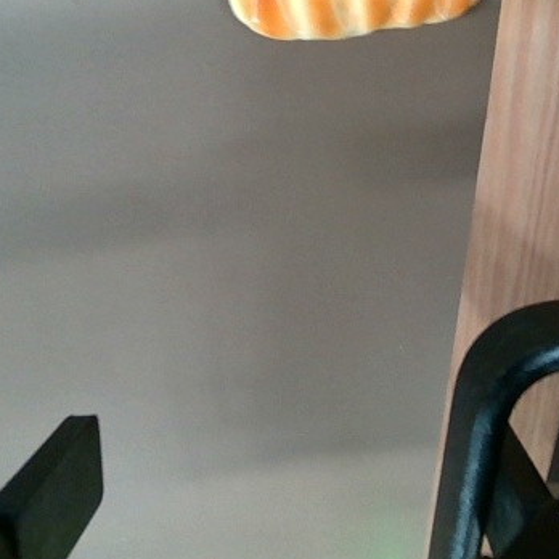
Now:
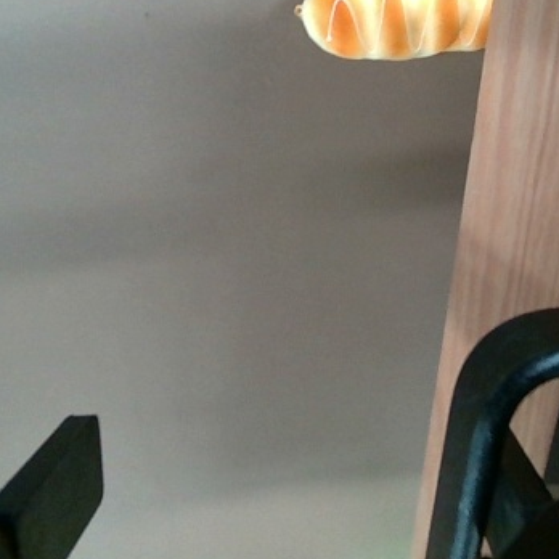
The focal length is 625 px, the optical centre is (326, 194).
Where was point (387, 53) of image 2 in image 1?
[318, 33]
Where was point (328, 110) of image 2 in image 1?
[267, 92]
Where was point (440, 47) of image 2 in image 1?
[374, 25]
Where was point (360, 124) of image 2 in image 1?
[302, 106]
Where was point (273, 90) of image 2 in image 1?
[210, 74]
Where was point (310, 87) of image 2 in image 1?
[247, 70]
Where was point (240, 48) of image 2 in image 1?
[172, 32]
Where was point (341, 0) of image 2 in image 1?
out of view
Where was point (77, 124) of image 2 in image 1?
[15, 113]
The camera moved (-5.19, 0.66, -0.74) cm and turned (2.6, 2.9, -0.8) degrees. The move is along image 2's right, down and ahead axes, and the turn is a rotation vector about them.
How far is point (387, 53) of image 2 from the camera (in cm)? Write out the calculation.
Match in image 1: (318, 33)
Lens distortion: small
Corrected for the turn = (318, 33) rotated by (-2.6, -2.9, 0.8) degrees = (289, 62)
Parallax in x = 289 − 387 = -98 px
Pixels from centre = 289 − 326 = -37 px
Depth = (focal length × move right − pixels from centre × move ahead) ÷ parallax = (625 × (-5.19) − (-37) × (-0.74)) ÷ (-98) = (-3243.75 − 27.38) ÷ (-98) = -3271.13 ÷ (-98) = 33.4 cm
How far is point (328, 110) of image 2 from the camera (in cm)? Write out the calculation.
Match in image 1: (267, 92)
Lens distortion: small
Corrected for the turn = (267, 92) rotated by (-2.6, -2.9, 0.8) degrees = (237, 119)
Parallax in x = 237 − 328 = -91 px
Pixels from centre = 237 − 326 = -89 px
Depth = (focal length × move right − pixels from centre × move ahead) ÷ parallax = (625 × (-5.19) − (-89) × (-0.74)) ÷ (-91) = (-3243.75 − 65.86) ÷ (-91) = -3309.61 ÷ (-91) = 36.4 cm
